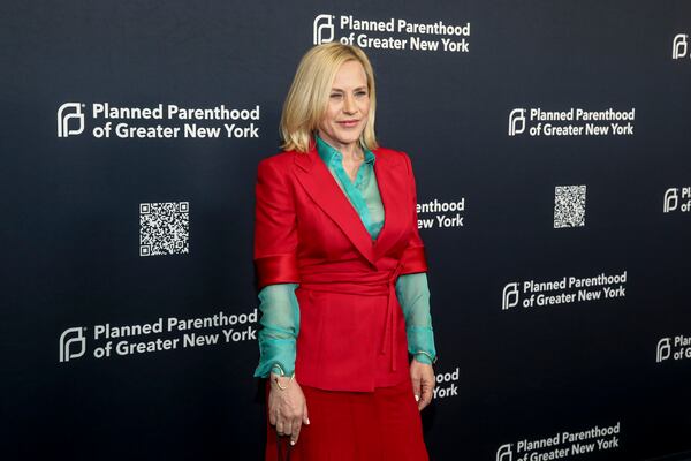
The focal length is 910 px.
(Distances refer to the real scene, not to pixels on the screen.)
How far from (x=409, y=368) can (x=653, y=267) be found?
1.77 m

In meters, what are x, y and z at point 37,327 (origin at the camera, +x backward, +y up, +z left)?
(-2.61, -0.28, 0.88)

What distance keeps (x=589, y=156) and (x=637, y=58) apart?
1.52 ft

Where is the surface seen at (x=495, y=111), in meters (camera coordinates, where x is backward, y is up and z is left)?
(-3.38, 0.44, -0.56)

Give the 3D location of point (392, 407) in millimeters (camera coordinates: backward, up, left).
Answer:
(-2328, -452, -119)

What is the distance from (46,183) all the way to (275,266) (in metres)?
0.80

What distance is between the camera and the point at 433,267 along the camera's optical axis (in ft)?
10.9

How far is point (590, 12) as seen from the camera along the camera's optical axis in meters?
3.55

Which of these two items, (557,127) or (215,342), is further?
(557,127)

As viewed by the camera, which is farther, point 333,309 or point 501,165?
point 501,165

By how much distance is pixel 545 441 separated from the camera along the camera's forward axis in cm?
373

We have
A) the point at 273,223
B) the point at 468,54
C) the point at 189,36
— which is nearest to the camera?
the point at 273,223

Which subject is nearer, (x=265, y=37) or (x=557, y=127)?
(x=265, y=37)

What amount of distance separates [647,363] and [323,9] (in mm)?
2133

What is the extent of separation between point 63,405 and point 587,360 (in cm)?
213

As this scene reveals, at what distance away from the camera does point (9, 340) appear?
2.57 m

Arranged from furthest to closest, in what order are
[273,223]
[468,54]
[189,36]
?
[468,54], [189,36], [273,223]

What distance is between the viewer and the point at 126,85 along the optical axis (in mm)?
2643

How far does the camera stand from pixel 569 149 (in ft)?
11.7

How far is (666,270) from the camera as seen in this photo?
154 inches

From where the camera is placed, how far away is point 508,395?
11.8 feet

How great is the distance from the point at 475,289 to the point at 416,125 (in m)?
0.68

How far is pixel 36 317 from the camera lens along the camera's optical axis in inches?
103
